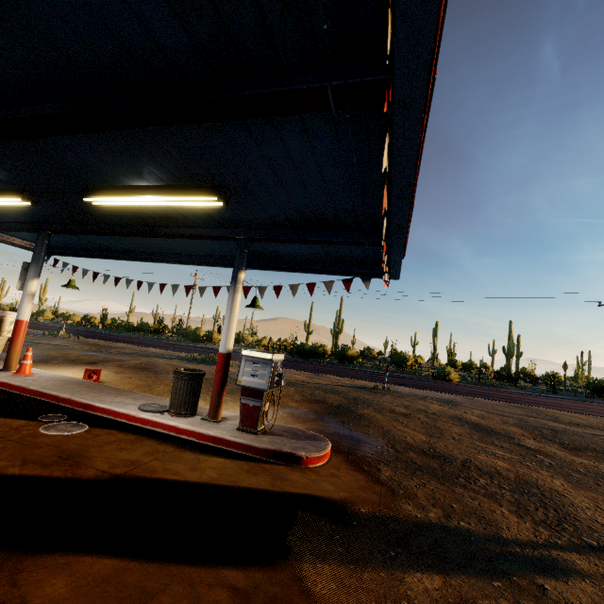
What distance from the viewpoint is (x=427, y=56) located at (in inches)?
78.9

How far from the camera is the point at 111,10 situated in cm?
230

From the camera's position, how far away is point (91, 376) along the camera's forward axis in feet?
29.3

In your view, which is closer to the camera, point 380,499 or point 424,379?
point 380,499

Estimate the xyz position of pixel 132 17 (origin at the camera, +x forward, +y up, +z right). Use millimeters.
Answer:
(2328, 2194, -1306)

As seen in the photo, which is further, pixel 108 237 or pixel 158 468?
pixel 108 237

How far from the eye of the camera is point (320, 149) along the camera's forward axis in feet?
11.8

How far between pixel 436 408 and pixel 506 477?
16.9 ft

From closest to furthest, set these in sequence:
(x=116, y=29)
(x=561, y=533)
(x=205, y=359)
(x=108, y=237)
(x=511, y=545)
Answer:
(x=116, y=29) < (x=511, y=545) < (x=561, y=533) < (x=108, y=237) < (x=205, y=359)

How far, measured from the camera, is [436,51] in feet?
8.38

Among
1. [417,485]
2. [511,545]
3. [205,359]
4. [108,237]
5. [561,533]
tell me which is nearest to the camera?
[511,545]

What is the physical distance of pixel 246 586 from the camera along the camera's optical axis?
97.3 inches

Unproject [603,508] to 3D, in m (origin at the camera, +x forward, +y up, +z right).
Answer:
(4.70, -3.21, 4.70)

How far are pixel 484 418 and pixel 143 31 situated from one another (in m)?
12.1

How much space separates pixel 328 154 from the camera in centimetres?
366

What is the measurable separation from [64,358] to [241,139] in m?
13.0

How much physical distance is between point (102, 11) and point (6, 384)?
8.20m

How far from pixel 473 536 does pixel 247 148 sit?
17.9 feet

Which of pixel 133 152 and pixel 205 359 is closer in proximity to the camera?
pixel 133 152

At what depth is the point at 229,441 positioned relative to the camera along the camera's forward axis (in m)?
5.30

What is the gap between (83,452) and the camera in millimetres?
4422

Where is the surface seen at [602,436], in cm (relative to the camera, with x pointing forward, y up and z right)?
(916, -408, 911)

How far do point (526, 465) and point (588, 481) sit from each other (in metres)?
0.97
